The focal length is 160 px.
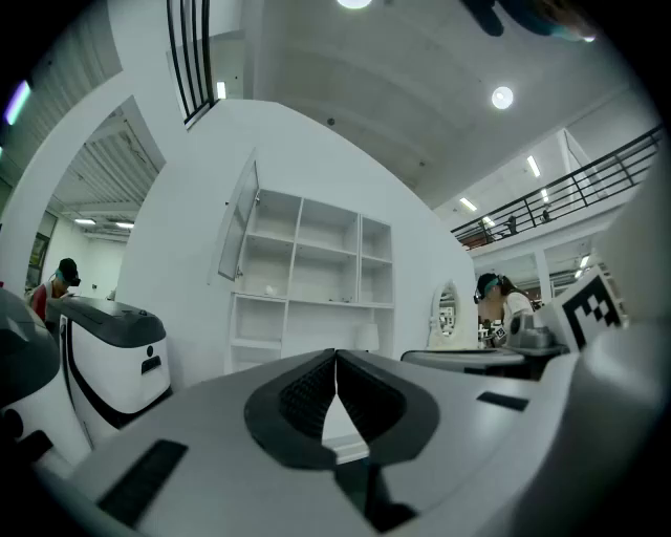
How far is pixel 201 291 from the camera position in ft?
2.623

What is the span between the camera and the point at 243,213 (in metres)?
0.685

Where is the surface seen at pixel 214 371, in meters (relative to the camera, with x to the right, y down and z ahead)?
(-0.745, 0.636, 0.736)

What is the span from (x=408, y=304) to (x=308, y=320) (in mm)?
874

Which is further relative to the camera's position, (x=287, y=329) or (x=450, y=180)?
(x=450, y=180)

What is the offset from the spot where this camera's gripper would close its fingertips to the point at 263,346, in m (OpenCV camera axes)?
(-0.383, 0.355, 0.634)

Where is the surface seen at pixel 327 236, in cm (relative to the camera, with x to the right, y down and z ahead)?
(-5.7, -25.5, 121.5)

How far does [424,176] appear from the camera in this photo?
434.5cm

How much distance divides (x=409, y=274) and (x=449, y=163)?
189.39 inches

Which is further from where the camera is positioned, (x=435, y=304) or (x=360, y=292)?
(x=435, y=304)

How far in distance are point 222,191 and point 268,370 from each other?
1.338m

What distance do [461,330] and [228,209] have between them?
2.457 meters

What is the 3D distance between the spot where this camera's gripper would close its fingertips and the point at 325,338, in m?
1.040

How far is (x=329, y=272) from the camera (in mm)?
1166

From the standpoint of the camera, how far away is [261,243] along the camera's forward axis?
2.993 feet

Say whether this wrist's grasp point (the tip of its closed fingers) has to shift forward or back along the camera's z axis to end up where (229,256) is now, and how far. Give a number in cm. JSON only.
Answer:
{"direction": "forward", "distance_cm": 47.5}

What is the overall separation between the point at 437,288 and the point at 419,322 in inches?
17.02

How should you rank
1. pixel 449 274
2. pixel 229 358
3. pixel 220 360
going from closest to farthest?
pixel 229 358 → pixel 220 360 → pixel 449 274

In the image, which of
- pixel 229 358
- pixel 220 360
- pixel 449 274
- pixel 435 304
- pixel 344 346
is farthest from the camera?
pixel 449 274

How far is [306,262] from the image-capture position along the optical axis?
1120 mm

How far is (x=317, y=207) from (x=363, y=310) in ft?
2.748

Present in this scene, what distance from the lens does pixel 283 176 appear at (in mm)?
1174

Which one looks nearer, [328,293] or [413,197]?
[328,293]

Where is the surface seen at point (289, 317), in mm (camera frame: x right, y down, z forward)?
(-298, 319, 1004)

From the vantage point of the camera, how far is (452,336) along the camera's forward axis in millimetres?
1405

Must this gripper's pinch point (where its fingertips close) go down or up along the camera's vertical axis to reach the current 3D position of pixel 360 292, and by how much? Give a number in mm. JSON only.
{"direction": "down", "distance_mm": 85}

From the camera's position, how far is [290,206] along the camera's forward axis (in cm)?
103.9
